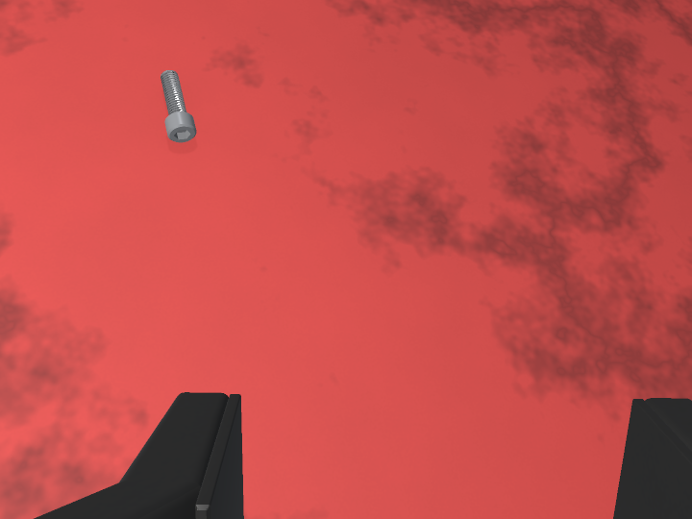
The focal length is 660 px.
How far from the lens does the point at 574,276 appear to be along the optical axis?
22.2 centimetres

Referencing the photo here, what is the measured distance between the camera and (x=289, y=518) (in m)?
0.168

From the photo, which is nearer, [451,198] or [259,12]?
[451,198]

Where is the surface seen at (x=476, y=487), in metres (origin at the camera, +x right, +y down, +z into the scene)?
(0.036, 0.063, 0.181)

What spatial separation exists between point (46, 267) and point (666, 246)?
207mm

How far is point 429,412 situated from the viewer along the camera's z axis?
0.189 metres

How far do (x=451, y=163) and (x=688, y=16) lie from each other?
162 mm

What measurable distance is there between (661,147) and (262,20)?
0.539ft

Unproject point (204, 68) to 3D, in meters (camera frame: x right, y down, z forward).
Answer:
(-0.050, -0.068, 0.233)

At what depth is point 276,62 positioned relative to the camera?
0.792 feet

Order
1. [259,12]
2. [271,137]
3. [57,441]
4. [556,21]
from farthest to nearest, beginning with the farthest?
[556,21], [259,12], [271,137], [57,441]

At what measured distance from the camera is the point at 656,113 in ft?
0.885

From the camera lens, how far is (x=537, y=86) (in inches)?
10.38

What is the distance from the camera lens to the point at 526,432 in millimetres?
192

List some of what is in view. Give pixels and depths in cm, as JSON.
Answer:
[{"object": "bolt", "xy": [176, 110], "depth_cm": 21.3}]

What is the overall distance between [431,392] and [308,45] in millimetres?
138

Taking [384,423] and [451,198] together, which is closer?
[384,423]

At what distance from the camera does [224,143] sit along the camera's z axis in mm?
219
